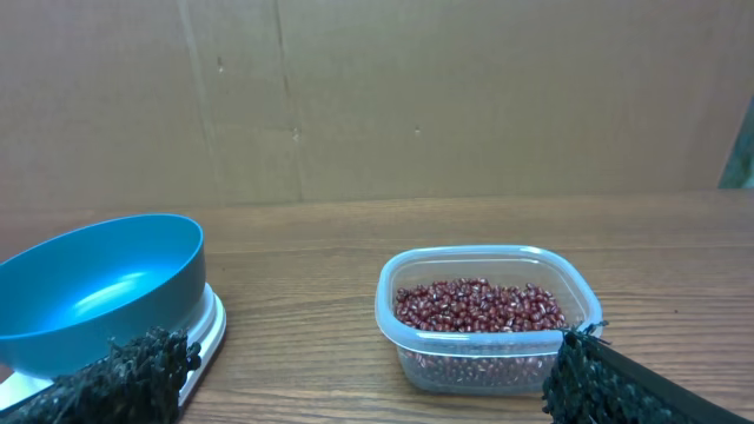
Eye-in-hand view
Query: Which of right or left would make the claim 'the bright-blue scoop at <108, 282> isn't on the gripper's ___' a lie, judging by the camera view?
A) right B) left
Result: B)
Query: After mirroring the image top-to-bottom, on which side of the gripper, left or right, would the bright-blue scoop at <108, 282> sit?
A) right B) left
Result: B)
